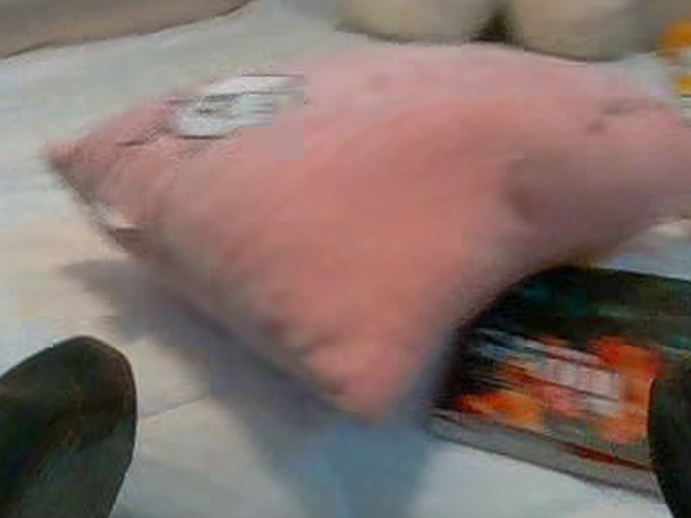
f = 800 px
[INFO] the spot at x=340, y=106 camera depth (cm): 41.1
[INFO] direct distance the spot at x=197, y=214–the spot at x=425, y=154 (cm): 11.0
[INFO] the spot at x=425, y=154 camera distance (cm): 37.9
